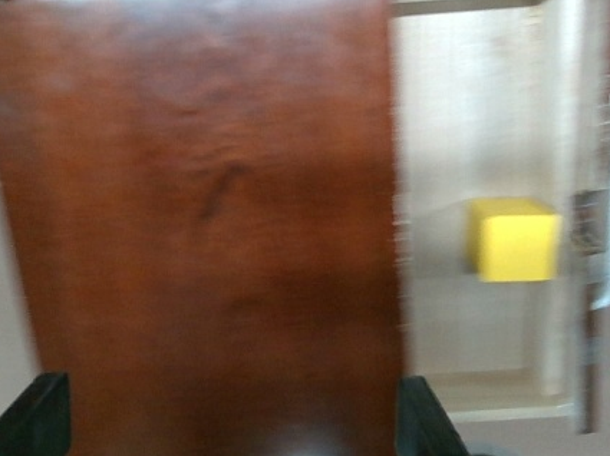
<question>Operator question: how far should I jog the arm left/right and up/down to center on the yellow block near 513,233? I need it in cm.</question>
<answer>right: 17.9, up: 0.5</answer>
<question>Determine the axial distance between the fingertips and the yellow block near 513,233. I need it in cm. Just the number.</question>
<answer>22.3</answer>
